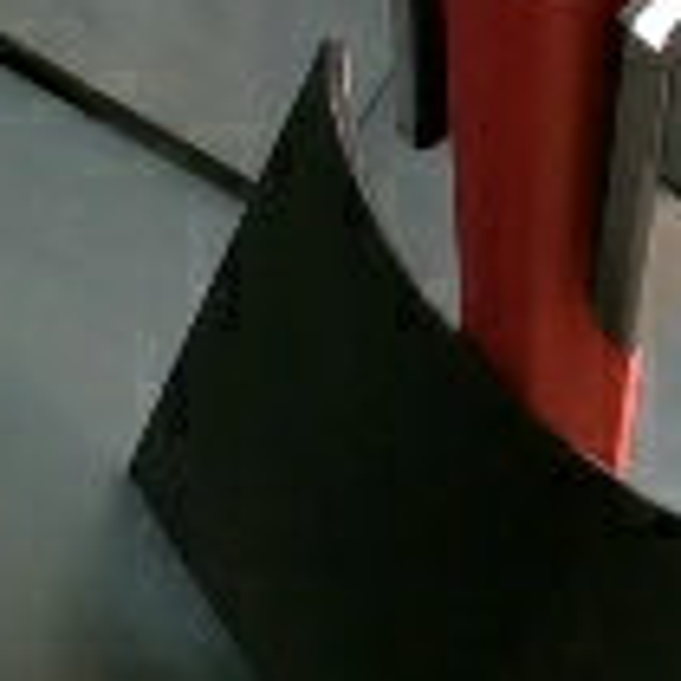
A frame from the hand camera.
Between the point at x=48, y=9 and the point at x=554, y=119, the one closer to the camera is the point at x=554, y=119.
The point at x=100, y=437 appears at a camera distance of 0.21m.
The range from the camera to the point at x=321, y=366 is 0.18m.
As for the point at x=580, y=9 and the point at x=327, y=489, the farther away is the point at x=327, y=489.
